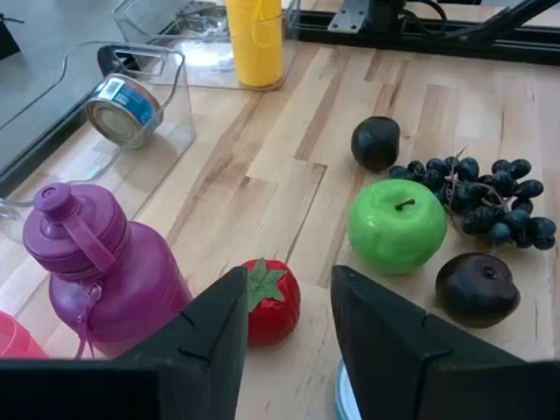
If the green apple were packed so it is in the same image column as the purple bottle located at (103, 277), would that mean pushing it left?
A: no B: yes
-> B
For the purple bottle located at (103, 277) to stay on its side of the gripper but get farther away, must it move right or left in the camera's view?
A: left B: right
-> A
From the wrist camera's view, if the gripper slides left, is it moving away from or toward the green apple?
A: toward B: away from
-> B
